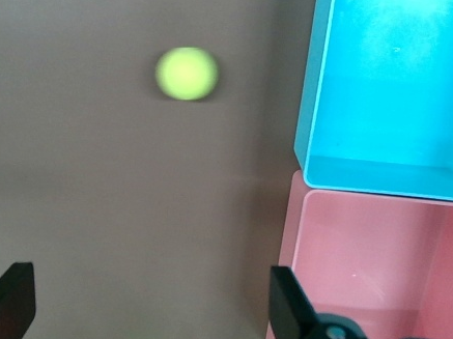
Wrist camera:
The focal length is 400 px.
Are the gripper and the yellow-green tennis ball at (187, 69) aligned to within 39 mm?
No.
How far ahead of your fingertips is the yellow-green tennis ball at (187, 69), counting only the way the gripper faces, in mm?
375 mm.
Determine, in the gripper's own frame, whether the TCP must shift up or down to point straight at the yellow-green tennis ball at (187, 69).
Up.
